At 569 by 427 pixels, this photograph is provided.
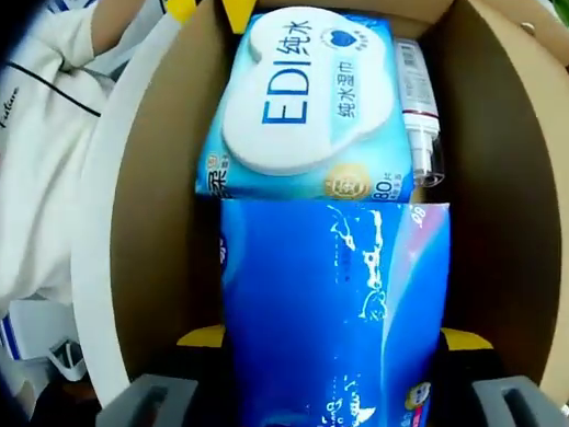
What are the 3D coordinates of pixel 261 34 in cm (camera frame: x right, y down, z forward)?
(-1.8, -9.7, 9.8)

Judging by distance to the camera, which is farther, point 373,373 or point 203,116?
point 203,116

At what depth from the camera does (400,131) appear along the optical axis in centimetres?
8.9

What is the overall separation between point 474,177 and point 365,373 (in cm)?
11.6

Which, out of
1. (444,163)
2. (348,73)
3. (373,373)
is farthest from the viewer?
(444,163)

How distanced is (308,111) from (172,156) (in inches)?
2.26

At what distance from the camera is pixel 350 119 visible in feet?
0.28

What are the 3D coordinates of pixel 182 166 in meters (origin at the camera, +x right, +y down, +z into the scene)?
(-0.045, -0.020, 0.092)

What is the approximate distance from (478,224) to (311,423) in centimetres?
12.9

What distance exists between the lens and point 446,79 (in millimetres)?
112

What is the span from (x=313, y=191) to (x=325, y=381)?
75 mm

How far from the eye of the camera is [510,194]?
0.07 m

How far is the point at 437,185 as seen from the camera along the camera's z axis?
12.9 centimetres

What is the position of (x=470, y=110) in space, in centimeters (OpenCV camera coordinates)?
(10.5, -6.5, 9.3)

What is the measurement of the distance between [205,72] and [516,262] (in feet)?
0.56

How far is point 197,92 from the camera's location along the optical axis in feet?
0.31

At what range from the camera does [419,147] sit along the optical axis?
114 mm

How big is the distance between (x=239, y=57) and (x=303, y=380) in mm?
155

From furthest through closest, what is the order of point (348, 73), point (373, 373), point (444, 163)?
point (444, 163) > point (348, 73) > point (373, 373)

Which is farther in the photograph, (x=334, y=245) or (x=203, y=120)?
(x=203, y=120)

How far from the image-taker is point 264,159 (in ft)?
0.28

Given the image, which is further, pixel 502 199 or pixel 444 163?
pixel 444 163

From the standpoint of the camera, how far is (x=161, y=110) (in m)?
0.07
